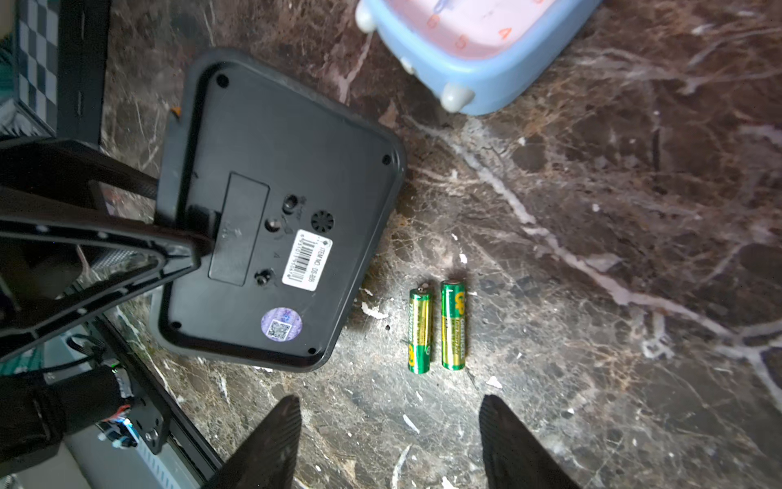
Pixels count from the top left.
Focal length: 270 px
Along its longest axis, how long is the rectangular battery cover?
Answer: Around 5.4 cm long.
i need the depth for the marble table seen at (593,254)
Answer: 13.4 cm.
